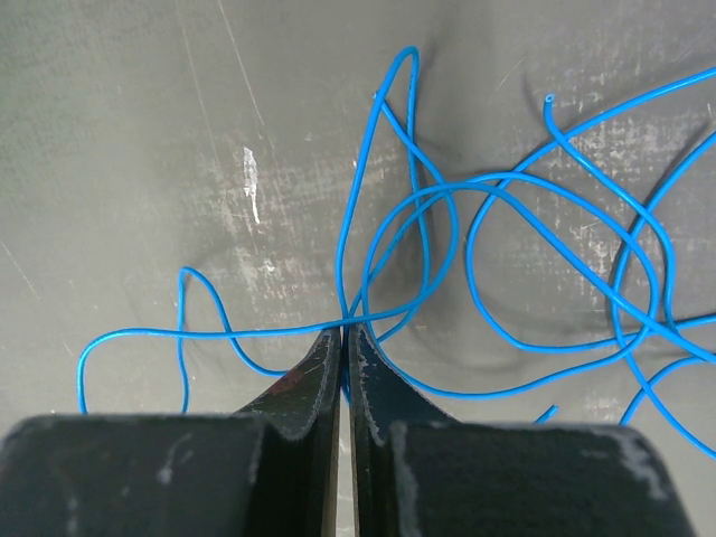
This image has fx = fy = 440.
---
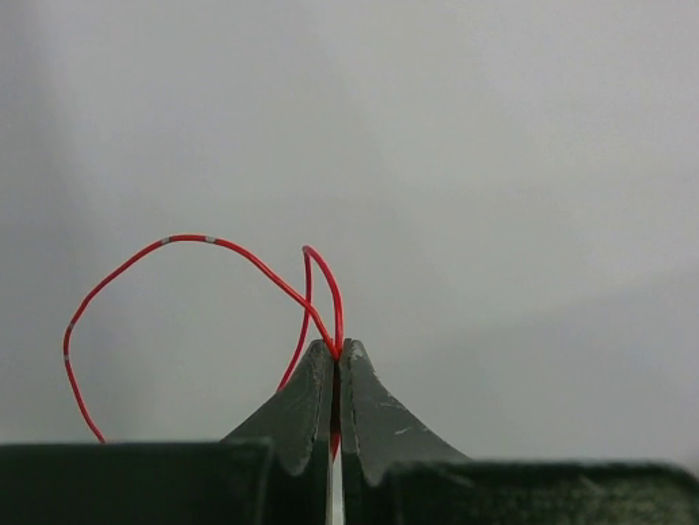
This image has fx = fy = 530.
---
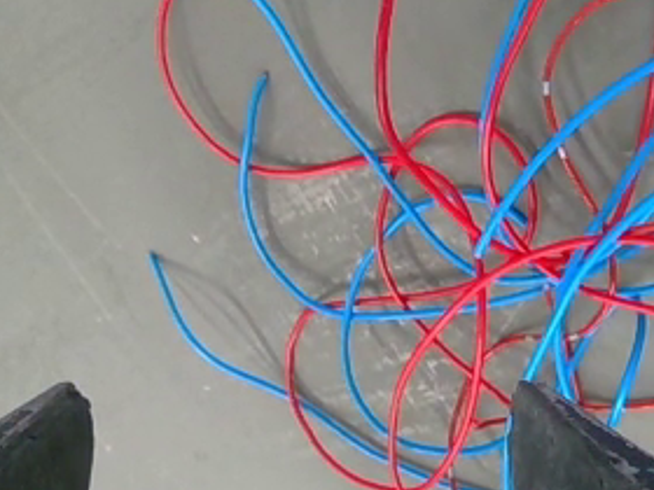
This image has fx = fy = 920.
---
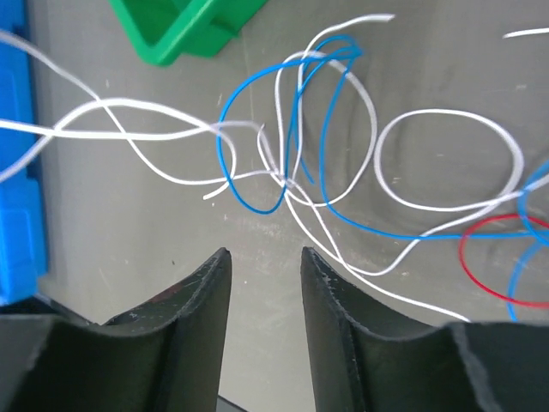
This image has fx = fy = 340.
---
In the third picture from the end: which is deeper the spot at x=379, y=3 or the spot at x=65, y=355 The spot at x=65, y=355 sits farther back.
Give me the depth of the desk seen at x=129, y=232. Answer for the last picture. Somewhere near 35.3 cm.
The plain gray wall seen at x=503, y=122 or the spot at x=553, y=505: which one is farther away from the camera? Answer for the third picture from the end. The plain gray wall seen at x=503, y=122, it's more distant.
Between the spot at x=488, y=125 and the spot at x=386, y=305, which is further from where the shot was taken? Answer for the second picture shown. That would be the spot at x=386, y=305.
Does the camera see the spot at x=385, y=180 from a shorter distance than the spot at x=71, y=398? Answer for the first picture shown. yes
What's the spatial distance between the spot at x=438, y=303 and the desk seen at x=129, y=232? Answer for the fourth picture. My estimate is 29.6 cm.
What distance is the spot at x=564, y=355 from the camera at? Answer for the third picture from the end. It's roughly 69.1 cm from the lens.
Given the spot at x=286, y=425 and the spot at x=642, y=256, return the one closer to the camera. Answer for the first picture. That would be the spot at x=286, y=425.
